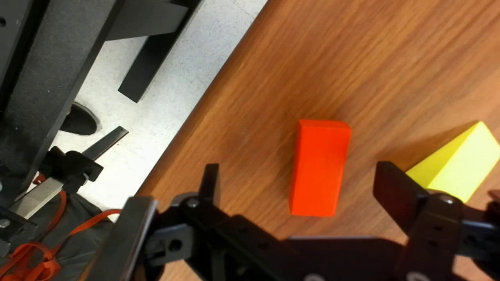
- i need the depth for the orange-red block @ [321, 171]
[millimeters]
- around 175 mm
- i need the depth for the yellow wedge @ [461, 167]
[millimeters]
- around 170 mm
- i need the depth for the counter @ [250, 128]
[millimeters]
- around 182 mm
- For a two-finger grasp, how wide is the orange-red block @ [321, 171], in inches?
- around 1.2 in
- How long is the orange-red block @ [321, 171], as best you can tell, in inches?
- around 2.5 in
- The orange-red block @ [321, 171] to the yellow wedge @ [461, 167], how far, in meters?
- around 0.082 m
